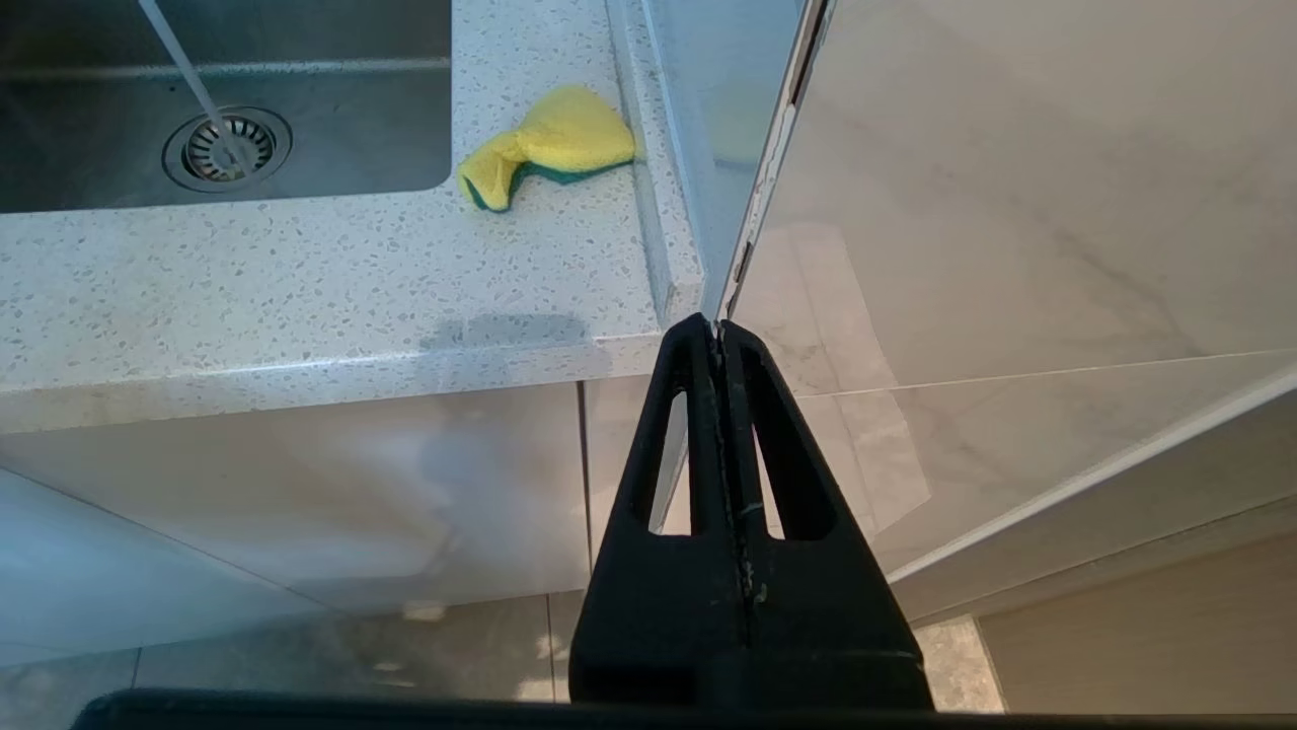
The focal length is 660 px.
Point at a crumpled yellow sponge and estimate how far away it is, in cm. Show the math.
Location: (551, 142)
Endpoints: (457, 177), (620, 115)
Apparent size = sqrt((620 - 457)^2 + (177 - 115)^2) = 174 px
Physical size: about 10.4 cm
Depth = focal length * physical size / apparent size = 660 * 10.4 / 174 = 39.4 cm
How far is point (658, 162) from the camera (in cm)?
34.6
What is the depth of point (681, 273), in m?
0.32
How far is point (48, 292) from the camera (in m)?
0.33
